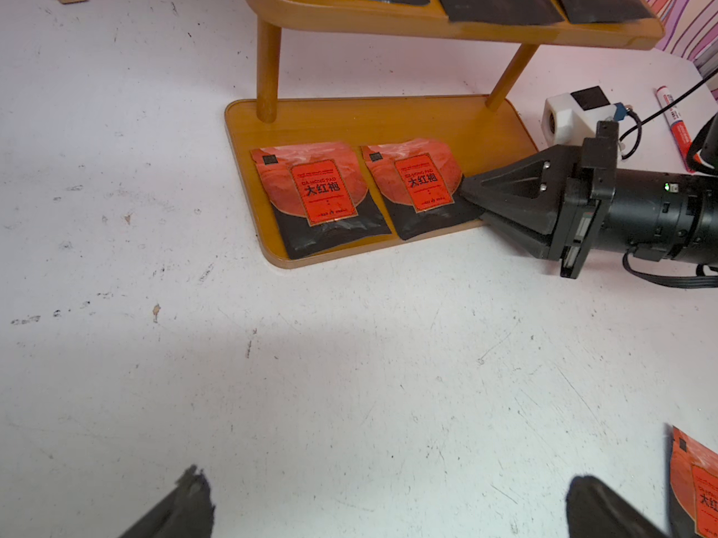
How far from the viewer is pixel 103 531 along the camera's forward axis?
18.0 cm

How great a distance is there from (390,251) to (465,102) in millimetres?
194

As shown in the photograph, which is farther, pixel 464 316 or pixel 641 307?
pixel 641 307

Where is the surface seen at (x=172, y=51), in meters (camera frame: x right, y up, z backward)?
(-0.147, 0.161, -0.318)

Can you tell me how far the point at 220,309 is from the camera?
0.238 m

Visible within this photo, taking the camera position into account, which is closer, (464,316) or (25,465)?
(25,465)

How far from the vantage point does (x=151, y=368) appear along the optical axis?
8.44 inches

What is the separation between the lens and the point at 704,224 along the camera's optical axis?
0.738 ft

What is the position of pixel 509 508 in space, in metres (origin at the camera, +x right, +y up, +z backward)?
(0.098, -0.146, -0.227)

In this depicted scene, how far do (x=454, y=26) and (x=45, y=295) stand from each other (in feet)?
0.836

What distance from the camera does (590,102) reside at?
1.014 feet

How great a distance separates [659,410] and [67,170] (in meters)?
0.472

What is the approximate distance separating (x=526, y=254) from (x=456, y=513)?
21.0cm

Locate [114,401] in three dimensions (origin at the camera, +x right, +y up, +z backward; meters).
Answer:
(-0.127, -0.066, -0.204)

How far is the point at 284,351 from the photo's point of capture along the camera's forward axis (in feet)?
0.775

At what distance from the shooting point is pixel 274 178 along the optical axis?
0.275 m

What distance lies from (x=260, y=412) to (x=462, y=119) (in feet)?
1.015

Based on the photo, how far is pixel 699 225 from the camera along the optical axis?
22.6 centimetres

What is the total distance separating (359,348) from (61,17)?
1.046ft

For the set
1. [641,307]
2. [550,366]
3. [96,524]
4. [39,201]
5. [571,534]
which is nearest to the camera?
[571,534]

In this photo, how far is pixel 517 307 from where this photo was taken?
299 millimetres

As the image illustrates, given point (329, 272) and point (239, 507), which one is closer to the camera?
point (239, 507)

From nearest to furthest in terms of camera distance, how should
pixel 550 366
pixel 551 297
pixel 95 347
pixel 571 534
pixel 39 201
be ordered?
pixel 571 534 < pixel 95 347 < pixel 39 201 < pixel 550 366 < pixel 551 297
